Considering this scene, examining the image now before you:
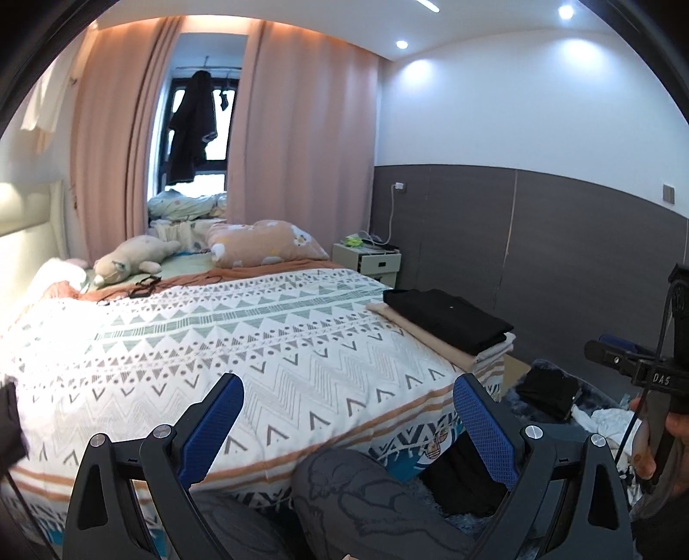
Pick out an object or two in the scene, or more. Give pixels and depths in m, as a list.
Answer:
- black garment [448,317]: 0.684 m
- bed [215,345]: 0.611 m
- dark garment [545,392]: 0.973 m
- plush toy [129,259]: 1.070 m
- nightstand [368,263]: 1.984 m
- pillow [263,250]: 1.356 m

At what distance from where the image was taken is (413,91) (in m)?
1.716

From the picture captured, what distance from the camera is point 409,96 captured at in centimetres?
176.6

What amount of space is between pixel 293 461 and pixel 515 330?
154.0 cm

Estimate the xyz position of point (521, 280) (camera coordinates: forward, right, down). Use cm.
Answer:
(132.7, 105.8, -11.4)

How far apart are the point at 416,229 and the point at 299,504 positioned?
2.022 meters

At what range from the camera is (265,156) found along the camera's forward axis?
168.9cm

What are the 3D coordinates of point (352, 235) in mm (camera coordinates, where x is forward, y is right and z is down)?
(2236, 56, -553)

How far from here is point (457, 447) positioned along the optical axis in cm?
72.4

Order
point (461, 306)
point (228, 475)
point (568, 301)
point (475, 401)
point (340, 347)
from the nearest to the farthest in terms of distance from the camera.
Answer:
point (475, 401) < point (228, 475) < point (340, 347) < point (461, 306) < point (568, 301)

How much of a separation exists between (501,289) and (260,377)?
1514 millimetres

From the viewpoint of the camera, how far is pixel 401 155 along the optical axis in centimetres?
200.1

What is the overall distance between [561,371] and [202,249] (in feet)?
8.104

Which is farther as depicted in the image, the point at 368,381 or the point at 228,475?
the point at 368,381

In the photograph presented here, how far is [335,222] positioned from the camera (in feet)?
7.189

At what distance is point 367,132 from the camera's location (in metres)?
2.063

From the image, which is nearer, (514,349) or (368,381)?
(368,381)

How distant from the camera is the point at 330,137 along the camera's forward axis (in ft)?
6.200
